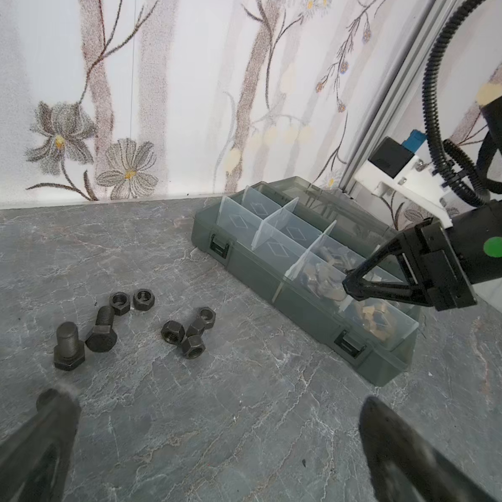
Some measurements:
Q: To avoid the black hex-head bolt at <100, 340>, does the gripper go right or left?
1. right 2. left
A: 1
Q: What 3D move in camera directions (left/right, up/down, forward/back) takes the black hex nut at <173, 332> to the position of the black hex-head bolt at <100, 340>?
1. 63mm to the left, then 1mm down, then 22mm back 2. 63mm to the right, then 1mm down, then 22mm back
A: 1
